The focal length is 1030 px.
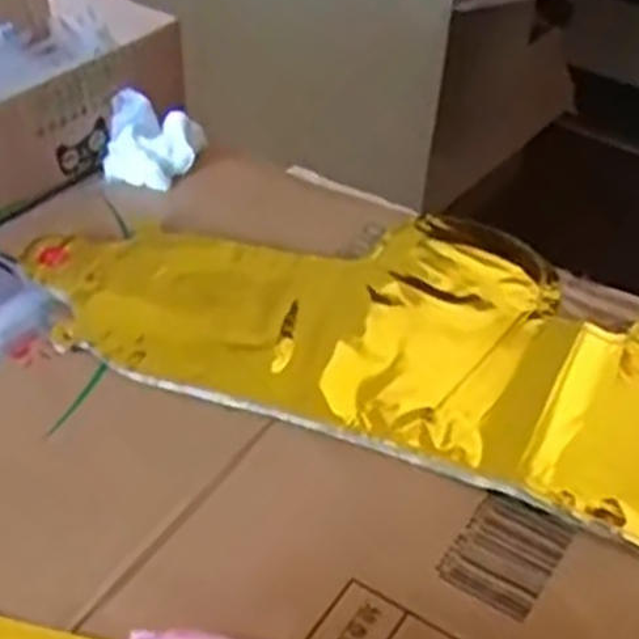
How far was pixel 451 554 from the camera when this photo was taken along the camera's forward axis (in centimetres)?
43.1

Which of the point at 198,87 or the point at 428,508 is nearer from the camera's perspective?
the point at 428,508

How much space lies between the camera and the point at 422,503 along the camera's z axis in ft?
1.478

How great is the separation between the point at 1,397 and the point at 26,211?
15.4 centimetres

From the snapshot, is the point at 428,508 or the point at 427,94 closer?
the point at 428,508

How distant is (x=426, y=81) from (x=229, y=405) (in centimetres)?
102.6

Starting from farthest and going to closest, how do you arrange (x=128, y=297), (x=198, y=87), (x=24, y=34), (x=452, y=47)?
(x=198, y=87) > (x=452, y=47) > (x=24, y=34) > (x=128, y=297)

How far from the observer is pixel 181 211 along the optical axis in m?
0.622

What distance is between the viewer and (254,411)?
48.3 cm

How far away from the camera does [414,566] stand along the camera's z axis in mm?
426

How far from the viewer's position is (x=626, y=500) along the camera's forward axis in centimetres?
46.1

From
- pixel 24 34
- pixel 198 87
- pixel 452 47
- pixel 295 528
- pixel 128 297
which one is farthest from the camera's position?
pixel 198 87

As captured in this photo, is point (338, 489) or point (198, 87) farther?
point (198, 87)

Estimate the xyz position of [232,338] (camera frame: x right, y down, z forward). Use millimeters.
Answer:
(-44, 10, 518)

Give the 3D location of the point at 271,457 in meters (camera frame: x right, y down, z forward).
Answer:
(-0.022, 0.062, 0.461)

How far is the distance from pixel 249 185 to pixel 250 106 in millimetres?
989

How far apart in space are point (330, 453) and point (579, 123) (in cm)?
188.2

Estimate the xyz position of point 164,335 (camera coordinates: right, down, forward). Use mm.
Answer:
(-79, 8, 519)

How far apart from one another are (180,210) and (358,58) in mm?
901

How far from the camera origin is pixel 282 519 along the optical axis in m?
0.436

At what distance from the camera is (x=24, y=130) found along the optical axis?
58.3 cm

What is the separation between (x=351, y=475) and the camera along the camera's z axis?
45.9cm

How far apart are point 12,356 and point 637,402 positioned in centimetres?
30.5
